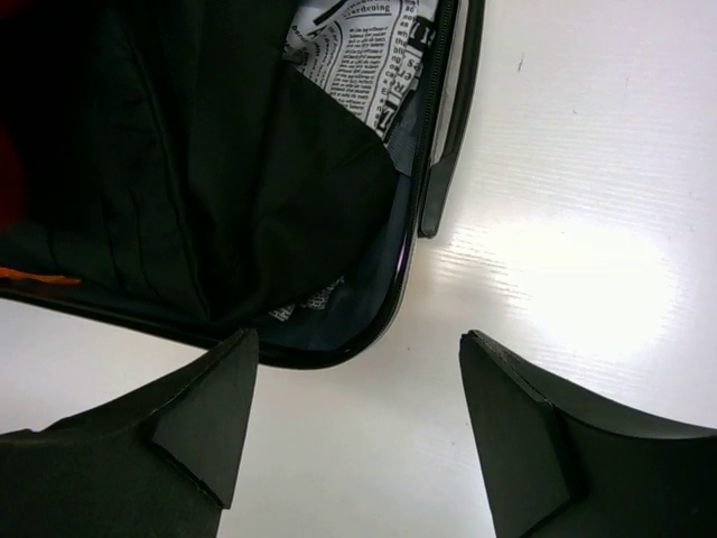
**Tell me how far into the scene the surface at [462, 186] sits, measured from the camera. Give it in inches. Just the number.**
14.1

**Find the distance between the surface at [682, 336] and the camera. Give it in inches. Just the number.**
12.6

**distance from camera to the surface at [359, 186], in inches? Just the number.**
11.3

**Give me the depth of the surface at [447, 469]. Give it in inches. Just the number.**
14.2

